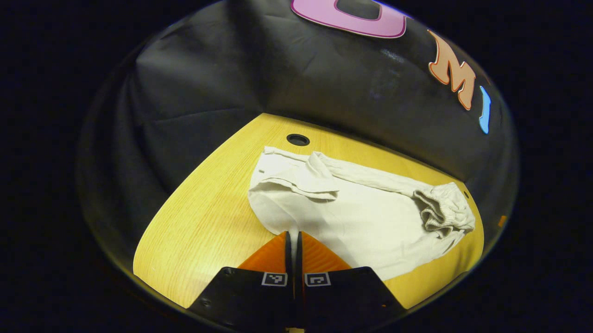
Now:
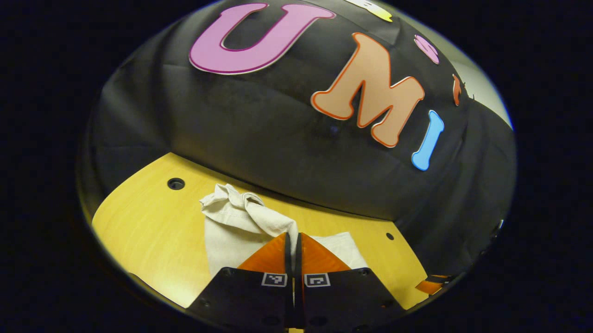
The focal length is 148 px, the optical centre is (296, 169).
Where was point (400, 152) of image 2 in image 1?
[473, 115]
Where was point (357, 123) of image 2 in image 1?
[451, 88]
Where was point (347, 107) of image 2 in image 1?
[446, 76]
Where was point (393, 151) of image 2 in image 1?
[469, 113]
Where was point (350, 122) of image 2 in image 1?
[448, 87]
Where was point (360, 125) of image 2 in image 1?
[453, 89]
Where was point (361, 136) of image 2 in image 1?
[452, 98]
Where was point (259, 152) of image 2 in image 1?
[391, 104]
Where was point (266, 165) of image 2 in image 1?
[394, 117]
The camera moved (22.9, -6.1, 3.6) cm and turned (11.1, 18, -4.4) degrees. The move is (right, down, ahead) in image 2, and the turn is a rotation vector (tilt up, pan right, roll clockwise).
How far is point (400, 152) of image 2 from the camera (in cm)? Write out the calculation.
Match in image 1: (473, 115)
Lens distortion: too large to triangulate
Depth by eye: about 34.2 cm
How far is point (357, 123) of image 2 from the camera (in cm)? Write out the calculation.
Match in image 1: (451, 88)
Lens distortion: too large to triangulate
Depth by eye: about 29.2 cm
